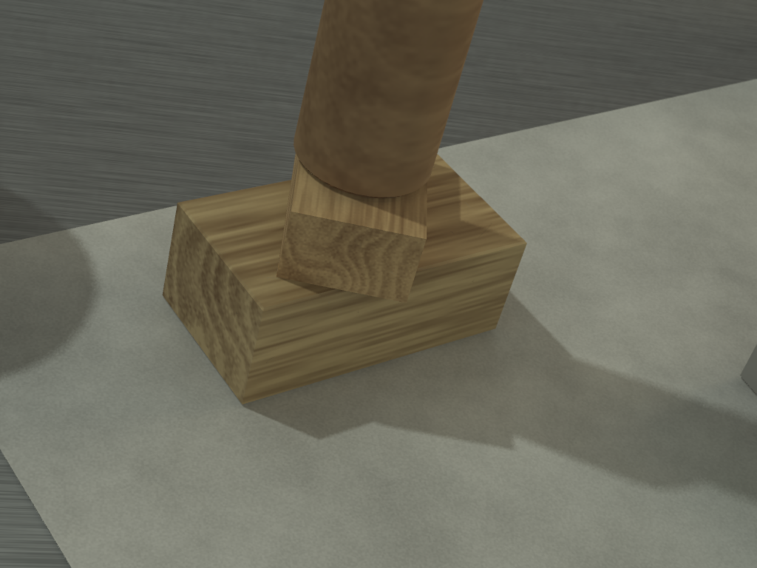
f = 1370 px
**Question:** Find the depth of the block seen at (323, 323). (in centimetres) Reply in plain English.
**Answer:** The camera's distance to the block seen at (323, 323) comes out to 34.4 cm.

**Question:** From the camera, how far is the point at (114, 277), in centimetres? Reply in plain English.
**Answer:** Relative to the camera, the point at (114, 277) sits at a depth of 37.3 cm.

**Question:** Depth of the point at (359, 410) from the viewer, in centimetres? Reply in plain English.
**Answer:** The point at (359, 410) is at a depth of 35.5 cm.

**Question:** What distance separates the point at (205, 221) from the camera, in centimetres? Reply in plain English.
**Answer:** The point at (205, 221) appears at a camera distance of 34.8 cm.

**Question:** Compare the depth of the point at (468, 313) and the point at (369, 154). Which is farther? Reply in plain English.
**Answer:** Given the point at (468, 313) and the point at (369, 154), the farther one from the lens is the point at (468, 313).

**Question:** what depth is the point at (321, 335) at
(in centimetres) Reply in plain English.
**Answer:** Measured from the camera, the point at (321, 335) is 34.6 cm away.

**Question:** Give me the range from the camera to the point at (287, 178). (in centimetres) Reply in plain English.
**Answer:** From the lens, the point at (287, 178) is about 42.8 cm away.

